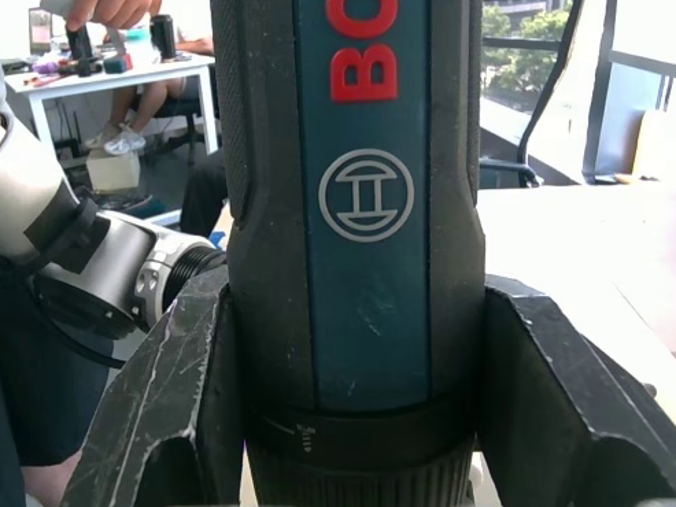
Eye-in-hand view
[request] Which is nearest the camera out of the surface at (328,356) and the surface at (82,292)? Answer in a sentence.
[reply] Of the surface at (328,356) and the surface at (82,292), the one in front from the camera's view is the surface at (328,356).
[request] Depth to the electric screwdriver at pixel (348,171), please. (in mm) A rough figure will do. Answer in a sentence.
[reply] Measured from the camera, the electric screwdriver at pixel (348,171) is 66 millimeters away.
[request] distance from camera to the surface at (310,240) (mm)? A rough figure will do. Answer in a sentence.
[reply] Measured from the camera, the surface at (310,240) is 69 millimeters away.
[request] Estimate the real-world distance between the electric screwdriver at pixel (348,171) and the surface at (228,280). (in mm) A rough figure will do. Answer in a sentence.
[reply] As the crow flies, the electric screwdriver at pixel (348,171) to the surface at (228,280) is 28 millimeters.
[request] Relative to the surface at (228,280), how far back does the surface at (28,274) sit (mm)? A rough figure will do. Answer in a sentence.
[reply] Taking the surface at (228,280) as the reference, the surface at (28,274) is farther away by 206 millimeters.
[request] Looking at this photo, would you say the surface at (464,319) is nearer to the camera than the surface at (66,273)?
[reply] Yes
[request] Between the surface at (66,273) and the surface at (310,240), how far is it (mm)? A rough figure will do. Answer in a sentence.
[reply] From the surface at (310,240) to the surface at (66,273) it is 267 millimeters.
